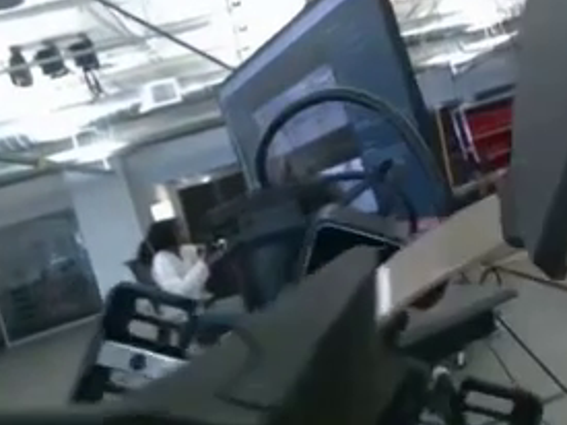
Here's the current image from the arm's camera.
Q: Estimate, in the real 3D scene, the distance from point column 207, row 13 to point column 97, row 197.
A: 175 centimeters
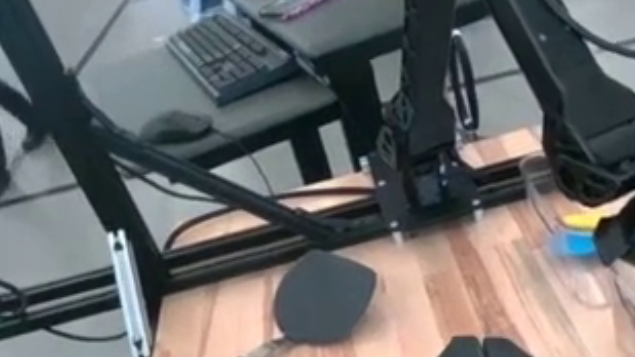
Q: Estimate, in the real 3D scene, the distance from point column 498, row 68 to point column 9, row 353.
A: 248 centimeters
